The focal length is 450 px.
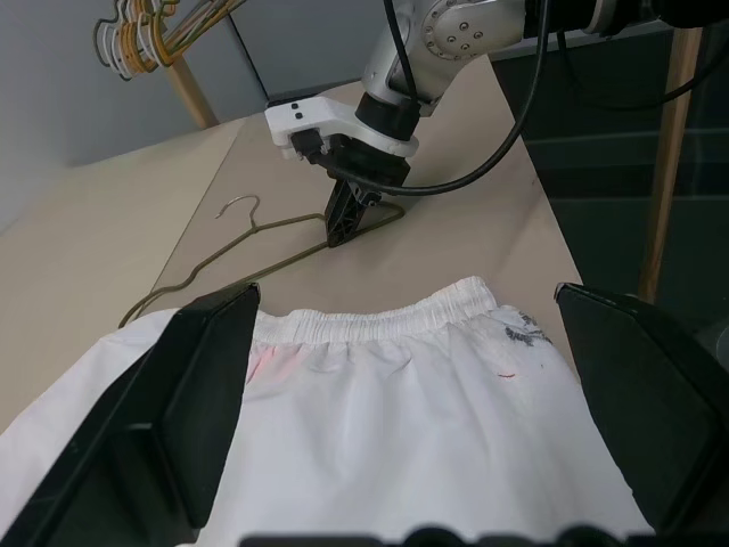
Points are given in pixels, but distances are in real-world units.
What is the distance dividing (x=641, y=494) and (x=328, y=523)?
0.576 ft

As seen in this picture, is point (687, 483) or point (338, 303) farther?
point (338, 303)

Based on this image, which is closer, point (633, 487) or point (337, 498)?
point (633, 487)

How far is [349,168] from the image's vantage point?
1.116 feet

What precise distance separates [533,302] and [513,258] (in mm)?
45

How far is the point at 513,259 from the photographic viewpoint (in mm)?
316

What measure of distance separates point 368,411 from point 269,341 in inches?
3.82

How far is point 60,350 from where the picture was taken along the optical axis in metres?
0.41

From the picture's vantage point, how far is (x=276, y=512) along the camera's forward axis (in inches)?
8.66

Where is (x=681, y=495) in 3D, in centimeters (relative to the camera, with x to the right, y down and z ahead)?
(4.7, 3.2, 6.6)

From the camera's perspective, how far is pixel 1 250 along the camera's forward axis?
0.65m

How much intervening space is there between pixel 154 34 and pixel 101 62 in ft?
0.31

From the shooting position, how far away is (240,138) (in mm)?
666

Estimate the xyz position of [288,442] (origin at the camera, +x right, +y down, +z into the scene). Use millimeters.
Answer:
(-40, 89, 242)

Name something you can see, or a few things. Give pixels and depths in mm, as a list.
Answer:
- shorts [400, 400]: 257 mm

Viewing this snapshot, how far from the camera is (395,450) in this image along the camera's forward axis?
0.24 meters

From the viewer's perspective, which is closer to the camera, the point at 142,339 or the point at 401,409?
the point at 401,409

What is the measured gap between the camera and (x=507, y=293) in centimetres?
29.6
